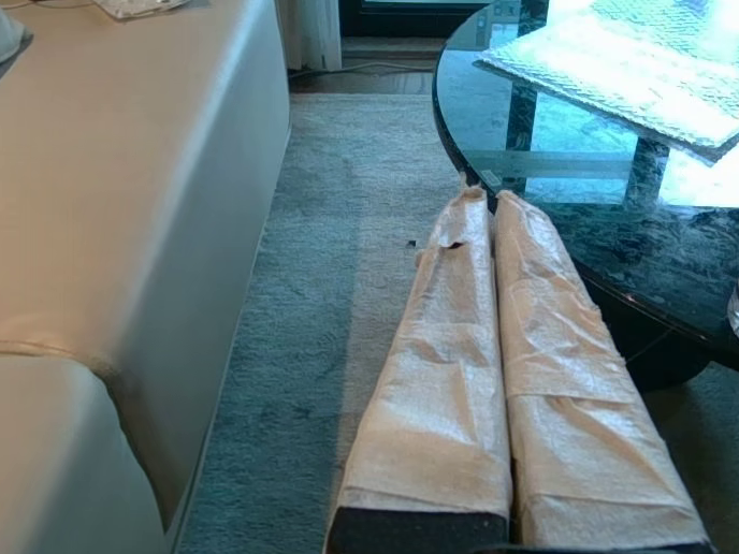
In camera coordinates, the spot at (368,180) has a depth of 141.5 centimeters.
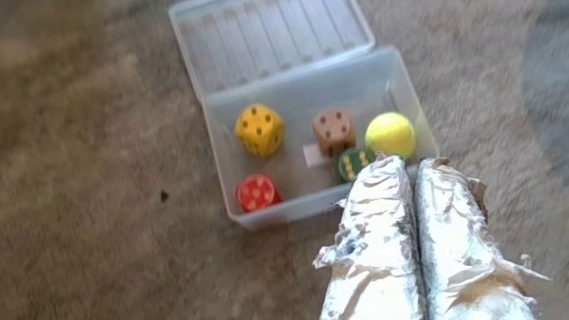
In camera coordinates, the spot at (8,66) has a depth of 92.7 centimeters.
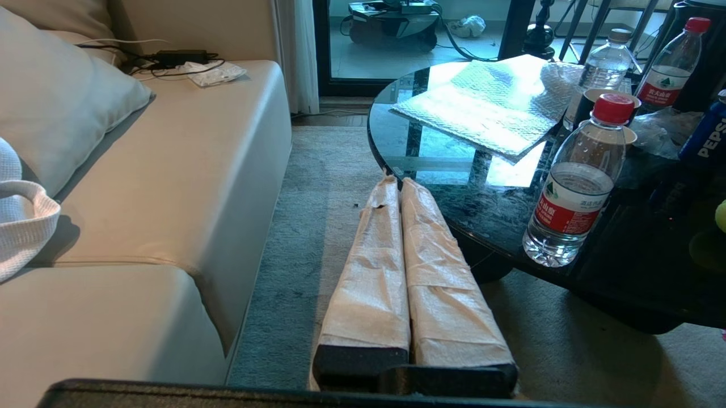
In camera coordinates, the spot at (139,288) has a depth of 45.6 centimeters.
